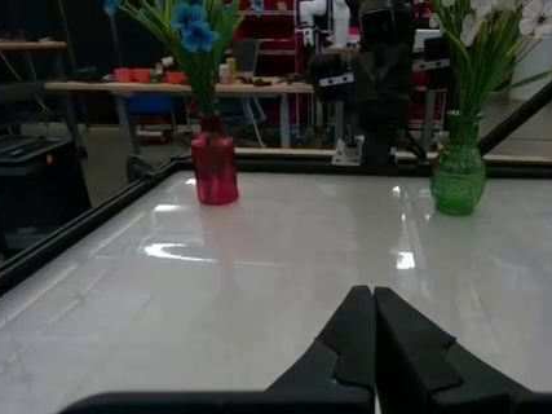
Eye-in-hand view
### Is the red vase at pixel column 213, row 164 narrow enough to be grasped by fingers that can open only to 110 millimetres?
yep

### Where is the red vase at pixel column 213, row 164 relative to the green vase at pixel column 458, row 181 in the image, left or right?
left

